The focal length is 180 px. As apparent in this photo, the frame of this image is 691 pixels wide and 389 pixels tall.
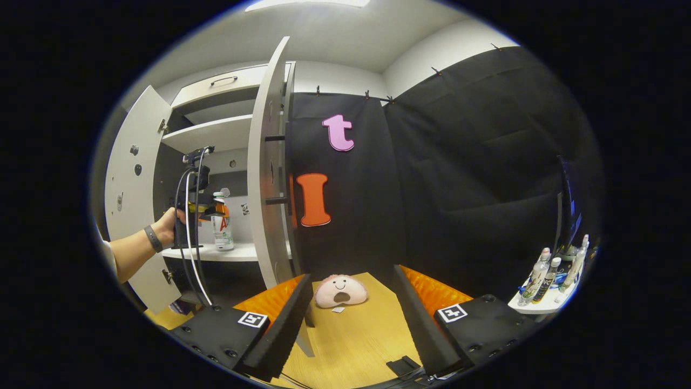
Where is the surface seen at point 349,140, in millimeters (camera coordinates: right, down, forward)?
(20, -371, 930)

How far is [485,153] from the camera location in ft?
1.86

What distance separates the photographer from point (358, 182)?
0.93 m

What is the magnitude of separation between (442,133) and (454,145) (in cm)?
10.5

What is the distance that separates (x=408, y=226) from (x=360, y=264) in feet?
1.25

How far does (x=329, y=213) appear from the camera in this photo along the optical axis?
0.88m

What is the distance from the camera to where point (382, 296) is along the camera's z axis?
0.65 m

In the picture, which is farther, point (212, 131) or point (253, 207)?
point (212, 131)

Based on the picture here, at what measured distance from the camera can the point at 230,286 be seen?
52.8 cm

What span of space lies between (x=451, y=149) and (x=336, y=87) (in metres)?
1.35

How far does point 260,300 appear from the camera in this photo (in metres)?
0.09

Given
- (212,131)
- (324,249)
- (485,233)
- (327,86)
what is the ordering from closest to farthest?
(212,131) → (485,233) → (324,249) → (327,86)

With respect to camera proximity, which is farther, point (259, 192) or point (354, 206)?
point (354, 206)

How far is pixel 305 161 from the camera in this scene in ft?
2.76

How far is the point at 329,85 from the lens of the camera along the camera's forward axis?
1373 millimetres

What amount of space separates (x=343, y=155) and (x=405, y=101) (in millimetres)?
618

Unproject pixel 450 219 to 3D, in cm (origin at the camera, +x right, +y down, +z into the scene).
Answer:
(52.5, 12.1, 75.1)
